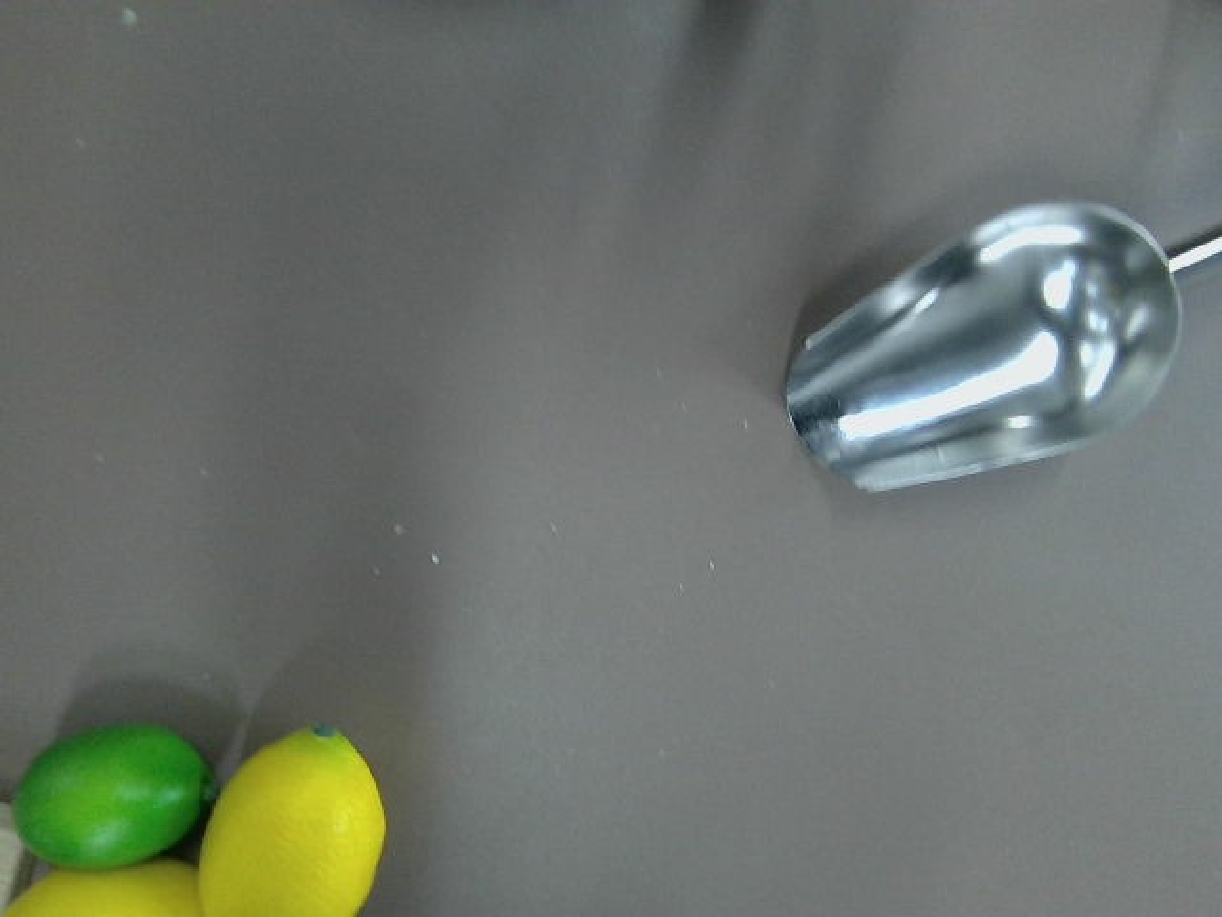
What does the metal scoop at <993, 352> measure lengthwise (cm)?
15.3
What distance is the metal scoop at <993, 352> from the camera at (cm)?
35.1
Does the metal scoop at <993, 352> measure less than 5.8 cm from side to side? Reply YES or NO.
NO.
